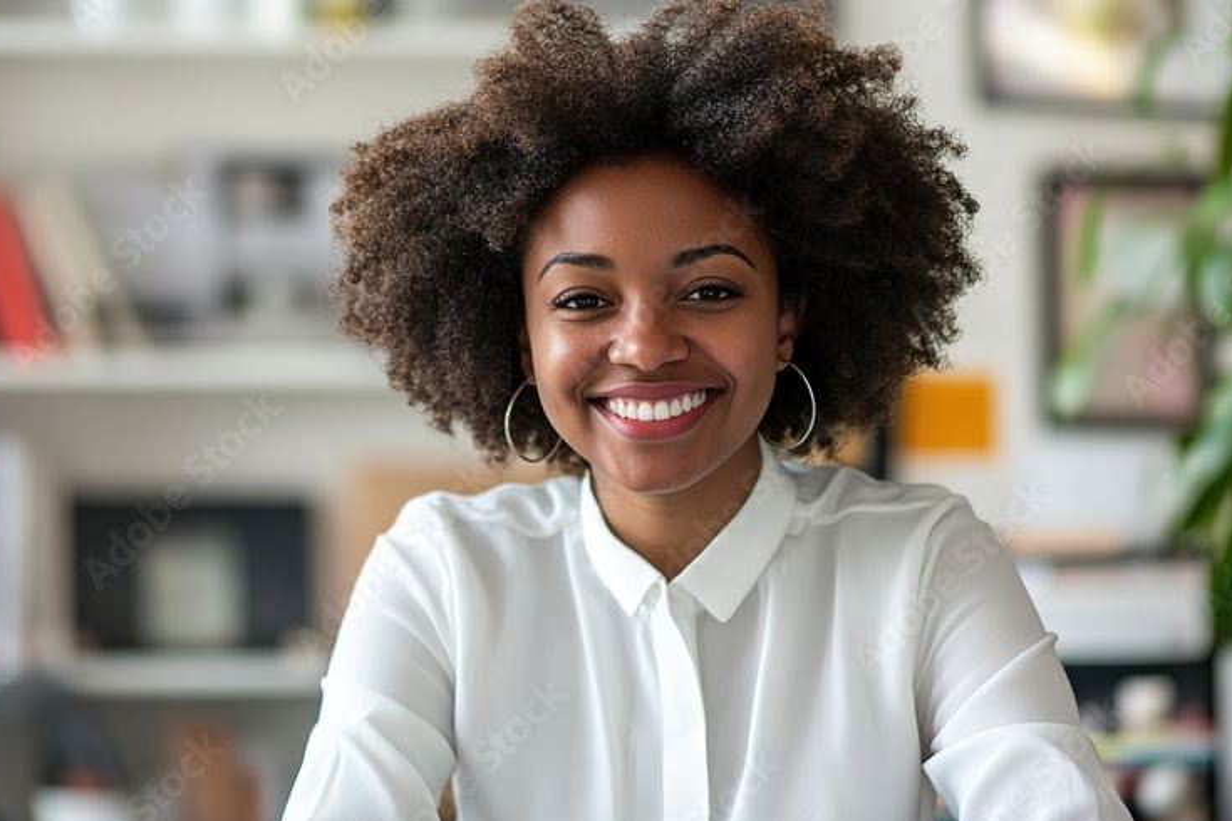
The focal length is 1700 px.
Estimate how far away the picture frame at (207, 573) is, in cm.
280.1
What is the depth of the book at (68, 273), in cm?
268.2
